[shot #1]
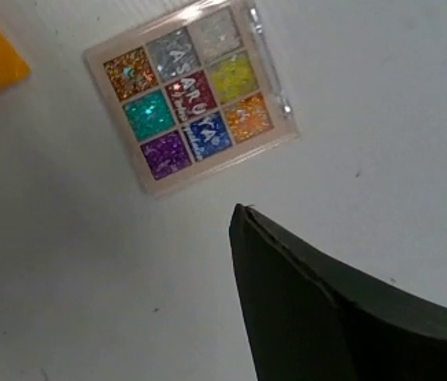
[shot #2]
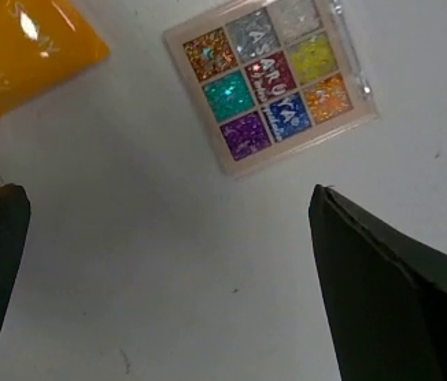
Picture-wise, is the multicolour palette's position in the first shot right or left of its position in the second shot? left
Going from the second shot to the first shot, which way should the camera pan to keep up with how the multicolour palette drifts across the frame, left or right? left
